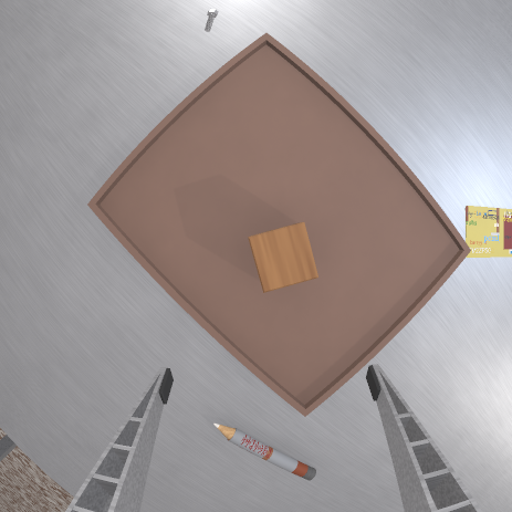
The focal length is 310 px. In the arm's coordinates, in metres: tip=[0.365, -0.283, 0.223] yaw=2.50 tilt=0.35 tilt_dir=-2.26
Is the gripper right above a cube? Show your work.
Cube: at (283, 257)
Where the gripper would land: (265, 298)
Error right in the image ≈ 0.013 m
Error up in the image ≈ 0.040 m
Image right, in the arm's axes = (cos(yaw), sin(yaw)) = (cos(2.50), sin(2.50)) = (-0.801, 0.598)
Image up, in the arm's axes = (-sin(yaw), cos(yaw)) = (-0.598, -0.801)
Move = error right × image right + error up × image up = 0.013 × (-0.801, 0.598) + 0.040 × (-0.598, -0.801) = (-0.034, -0.024) m
Goal = tip + move = (0.365, -0.283) + (-0.034, -0.024) = (0.331, -0.307) m
Distance to move = √((-0.034)² + (-0.024)²) = 0.042 m
Lined up (within 0.02 m)? 0.042 ≥ 0.02, so no
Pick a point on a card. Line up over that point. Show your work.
Card: at (491, 231)
Where the gripper would land: (265, 298)
Error right in the image ≈ 0.243 m
Error up in the image ≈ 0.061 m
Image right, in the arm's axes = (cos(yaw), sin(yaw)) = (cos(2.50), sin(2.50)) = (-0.801, 0.598)
Image up, in the arm's axes = (-sin(yaw), cos(yaw)) = (-0.598, -0.801)
Move = error right × image right + error up × image up = 0.243 × (-0.801, 0.598) + 0.061 × (-0.598, -0.801) = (-0.231, 0.096) m
Goal = tip + move = (0.365, -0.283) + (-0.231, 0.096) = (0.134, -0.187) m
Distance to move = √((-0.231)² + 0.096²) = 0.250 m
Already lined up (within 0.02 m)? 0.250 ≥ 0.02, so no
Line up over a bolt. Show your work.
Bolt: at (210, 19)
Where the gripper would land: (265, 298)
Error right in the image ≈ -0.052 m
Error up in the image ≈ 0.275 m
Image right, in the arm's axes = (cos(yaw), sin(yaw)) = (cos(2.50), sin(2.50)) = (-0.801, 0.598)
Image up, in the arm's axes = (-sin(yaw), cos(yaw)) = (-0.598, -0.801)
Move = error right × image right + error up × image up = -0.052 × (-0.801, 0.598) + 0.275 × (-0.598, -0.801) = (-0.123, -0.251) m
Goal = tip + move = (0.365, -0.283) + (-0.123, -0.251) = (0.242, -0.534) m
Distance to move = √((-0.123)² + (-0.251)²) = 0.280 m
Already lined up (within 0.02 m)? 0.280 ≥ 0.02, so no
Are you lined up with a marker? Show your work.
Marker: at (267, 452)
Where the gripper would land: (265, 298)
Error right in the image ≈ -0.001 m
Error up in the image ≈ -0.164 m
Image right, in the arm's axes = (cos(yaw), sin(yaw)) = (cos(2.50), sin(2.50)) = (-0.801, 0.598)
Image up, in the arm's axes = (-sin(yaw), cos(yaw)) = (-0.598, -0.801)
Move = error right × image right + error up × image up = -0.001 × (-0.801, 0.598) + (-0.164) × (-0.598, -0.801) = (0.099, 0.131) m
Goal = tip + move = (0.365, -0.283) + (0.099, 0.131) = (0.464, -0.152) m
Distance to move = √(0.099² + 0.131²) = 0.164 m
Lined up (within 0.02 m)? 0.164 ≥ 0.02, so no
